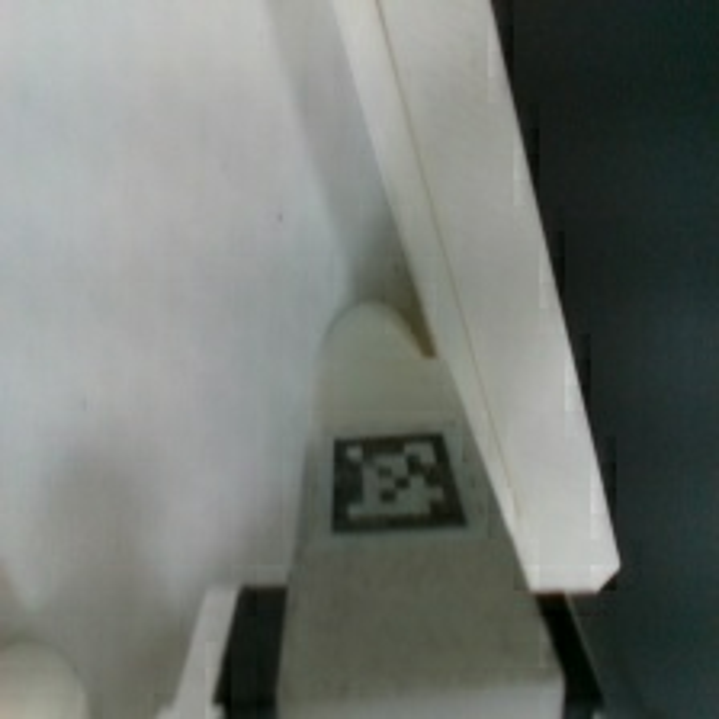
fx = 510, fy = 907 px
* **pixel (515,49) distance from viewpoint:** 131 millimetres
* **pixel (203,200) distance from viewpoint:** 128 millimetres
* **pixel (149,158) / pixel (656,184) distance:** 134 millimetres
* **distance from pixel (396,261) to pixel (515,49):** 43 millimetres
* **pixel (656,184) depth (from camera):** 140 millimetres
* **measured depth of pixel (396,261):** 135 millimetres
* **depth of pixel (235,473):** 140 millimetres
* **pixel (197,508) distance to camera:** 141 millimetres
